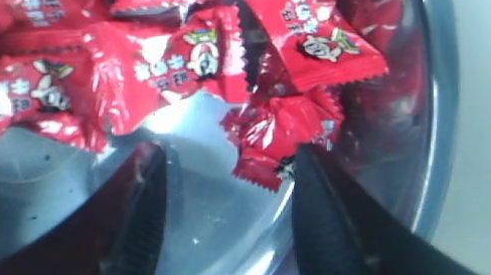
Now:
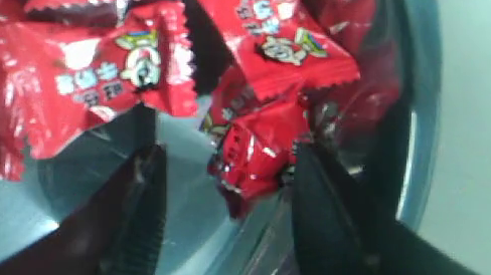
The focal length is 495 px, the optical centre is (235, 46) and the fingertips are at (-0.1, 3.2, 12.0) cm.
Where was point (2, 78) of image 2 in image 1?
[90, 68]
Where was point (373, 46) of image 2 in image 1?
[400, 46]
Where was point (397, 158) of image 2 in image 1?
[422, 147]
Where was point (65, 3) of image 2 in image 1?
[143, 6]
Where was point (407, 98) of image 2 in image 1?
[429, 93]
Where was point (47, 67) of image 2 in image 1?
[128, 58]
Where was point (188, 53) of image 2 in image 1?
[241, 49]
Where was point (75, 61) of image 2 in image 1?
[150, 54]
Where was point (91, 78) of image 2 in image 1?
[163, 67]
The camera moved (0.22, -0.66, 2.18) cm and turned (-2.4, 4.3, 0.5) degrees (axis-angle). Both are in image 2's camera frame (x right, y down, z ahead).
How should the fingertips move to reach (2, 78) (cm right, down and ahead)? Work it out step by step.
Same point in image 1: (90, 68)
Lens distortion: small
Without the rotation = (90, 68) rotated by (2.4, -4.3, -0.5) degrees = (49, 49)
Shift in x = 49 - 2 = 47 px
Pixels from centre = 49 - 235 = -186 px
Depth = (focal length * move right - pixels from centre * move ahead) / shift = (495 * 0.22 - (-186) * 2.18) / 47 = (108.9 - (-405.48)) / 47 = 514.38 / 47 = 10.9 cm
Right of the camera = (x - centre x) * depth / focal length = (2 - 235) * 10.9 / 495 = -5.1 cm
Down from the camera = (y - centre y) * depth / focal length = (78 - 46) * 10.9 / 495 = 0.7 cm
Offset = (right, down, depth) - fingertips = (-5.1, 0.7, 10.9) - (-0.1, 3.2, 12.0) = (-5.0, -2.5, -1.1) cm
Would the fingertips close on that exact spot? no
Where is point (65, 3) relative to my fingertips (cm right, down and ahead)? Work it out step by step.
Same point in image 1: (143, 6)
Lens distortion: small
Without the rotation = (143, 6) rotated by (2.4, -4.3, -0.5) degrees = (103, -15)
Shift in x = 103 - 65 = 38 px
Pixels from centre = 103 - 235 = -132 px
Depth = (focal length * move right - pixels from centre * move ahead) / shift = (495 * 0.22 - (-132) * 2.18) / 38 = (108.9 - (-287.76)) / 38 = 396.66 / 38 = 10.4 cm
Right of the camera = (x - centre x) * depth / focal length = (65 - 235) * 10.4 / 495 = -3.6 cm
Down from the camera = (y - centre y) * depth / focal length = (3 - 46) * 10.4 / 495 = -0.9 cm
Offset = (right, down, depth) - fingertips = (-3.6, -0.9, 10.4) - (-0.1, 3.2, 12.0) = (-3.5, -4.1, -1.6) cm
Would the fingertips close on that exact spot? no
